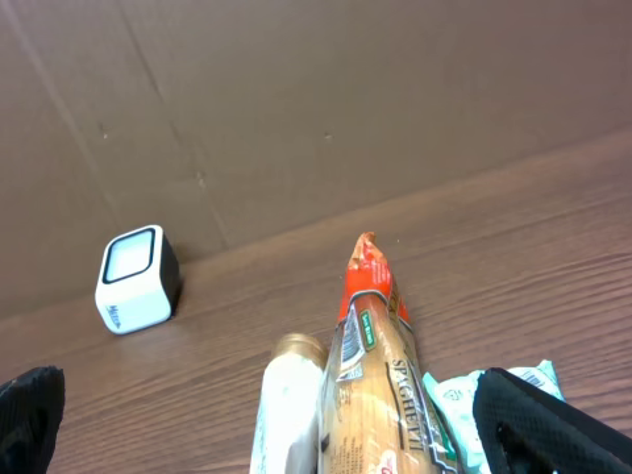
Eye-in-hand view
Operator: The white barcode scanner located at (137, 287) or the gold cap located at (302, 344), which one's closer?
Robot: The nearer one is the gold cap.
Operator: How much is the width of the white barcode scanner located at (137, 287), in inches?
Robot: About 4.4 inches, judging by the image.
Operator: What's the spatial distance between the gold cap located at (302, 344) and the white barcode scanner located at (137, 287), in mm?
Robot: Close to 264 millimetres.
